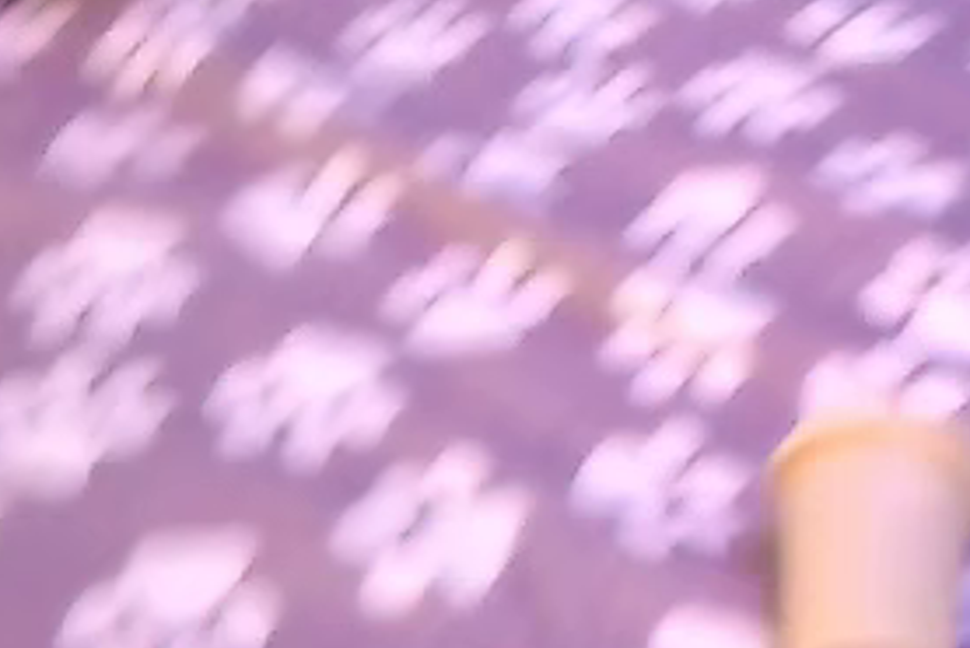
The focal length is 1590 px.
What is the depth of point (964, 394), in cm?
30.6
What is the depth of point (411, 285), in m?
0.323
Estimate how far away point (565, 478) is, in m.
0.285
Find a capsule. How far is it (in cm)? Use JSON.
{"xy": [870, 562], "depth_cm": 24.3}
